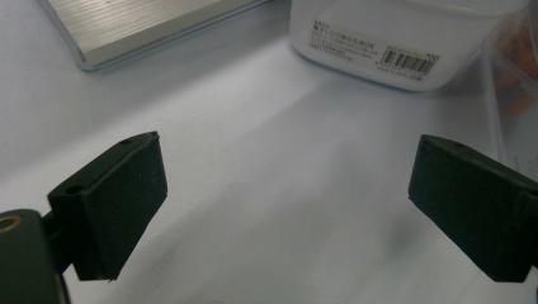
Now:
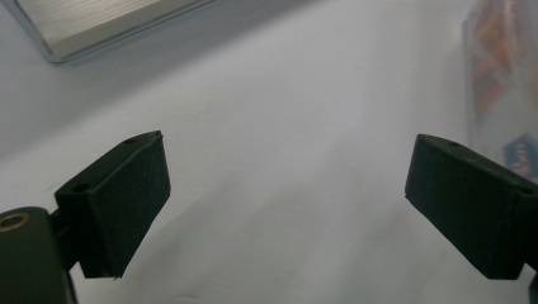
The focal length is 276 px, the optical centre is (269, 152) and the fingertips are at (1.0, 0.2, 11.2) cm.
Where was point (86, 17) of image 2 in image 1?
[118, 27]
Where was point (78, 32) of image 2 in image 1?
[111, 41]
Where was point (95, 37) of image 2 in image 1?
[126, 46]
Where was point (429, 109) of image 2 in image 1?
[453, 120]
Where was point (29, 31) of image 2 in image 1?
[67, 40]
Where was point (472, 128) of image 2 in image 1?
[500, 138]
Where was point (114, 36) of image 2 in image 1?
[144, 45]
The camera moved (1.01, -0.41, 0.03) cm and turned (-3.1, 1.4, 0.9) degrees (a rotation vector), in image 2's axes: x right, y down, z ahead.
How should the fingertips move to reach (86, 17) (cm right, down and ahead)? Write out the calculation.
Match in image 1: (118, 27)
Lens distortion: small
With the camera's turn undone = (118, 27) rotated by (3.1, -1.4, -0.9) degrees = (103, 9)
Shift in x = 103 − 86 = 17 px
Pixels from centre = 103 − 269 = -166 px
Depth = (focal length × move right − pixels from centre × move ahead) / shift = (276 × 1.01 − (-166) × 0.03) / 17 = (278.76 − (-4.98)) / 17 = 283.74 / 17 = 16.7 cm
Right of the camera = (x − centre x) × depth / focal length = (86 − 269) × 16.7 / 276 = -11.1 cm
Down from the camera = (y − centre y) × depth / focal length = (17 − 152) × 16.7 / 276 = -8.2 cm
From the fingertips = (right, down, depth) − fingertips = (-11.1, -8.2, 16.7) − (1.0, 0.2, 11.2) = (-12.1, -8.4, 5.5) cm
If I closed now, would that point be between the fingertips? no
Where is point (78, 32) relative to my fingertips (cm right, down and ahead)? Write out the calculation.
Match in image 1: (111, 41)
Lens distortion: small, but the parallax is too slight for a reliable depth
Depth ≈ 15.3 cm
Right of the camera = (x − centre x) × depth / focal length = (78 − 269) × 15.3 / 276 = -10.6 cm
Down from the camera = (y − centre y) × depth / focal length = (32 − 152) × 15.3 / 276 = -6.7 cm
From the fingertips = (right, down, depth) − fingertips = (-10.6, -6.7, 15.3) − (1.0, 0.2, 11.2) = (-11.6, -6.9, 4.1) cm
If I closed now, would that point be between the fingertips? no
